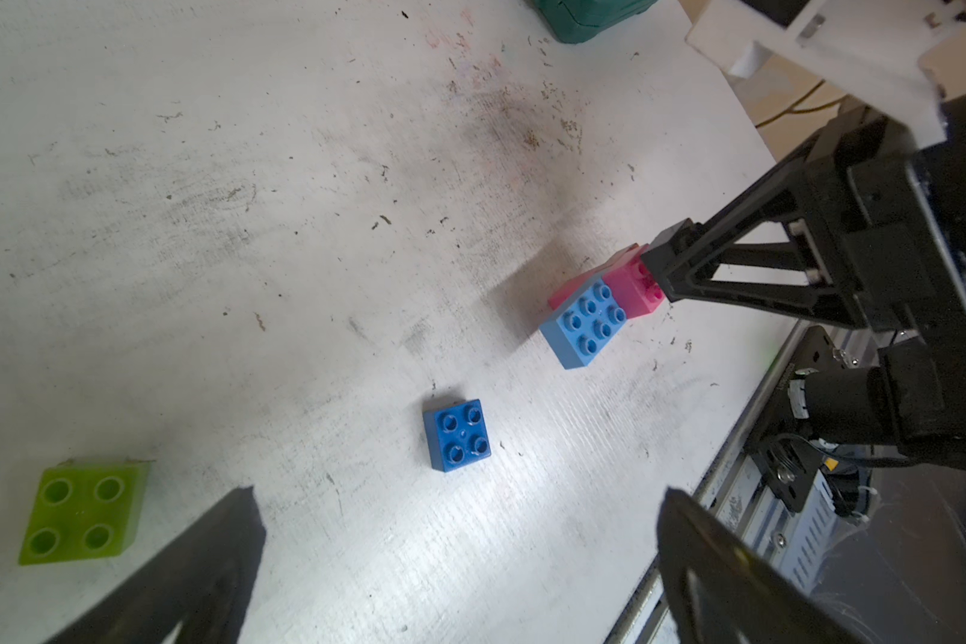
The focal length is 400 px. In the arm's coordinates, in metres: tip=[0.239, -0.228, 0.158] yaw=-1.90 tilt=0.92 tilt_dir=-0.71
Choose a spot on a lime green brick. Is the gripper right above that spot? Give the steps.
Lime green brick: pixel (89, 497)
Where the gripper would land: (343, 475)
Gap right in the image ≈ -0.102 m
Gap up in the image ≈ -0.004 m
Image right, in the arm's axes = (cos(yaw), sin(yaw)) = (cos(-1.90), sin(-1.90)) = (-0.323, -0.946)
Image up, in the arm's axes = (-sin(yaw), cos(yaw)) = (0.946, -0.323)
Move = gap right · image right + gap up · image up = -0.102 · (-0.323, -0.946) + (-0.004) · (0.946, -0.323) = (0.029, 0.098) m
Target = tip + move = (0.239, -0.228) + (0.029, 0.098) = (0.268, -0.130) m
Length of the move = √(0.029² + 0.098²) = 0.102 m
Lined up (within 0.02 m)? 0.102 ≥ 0.02, so no
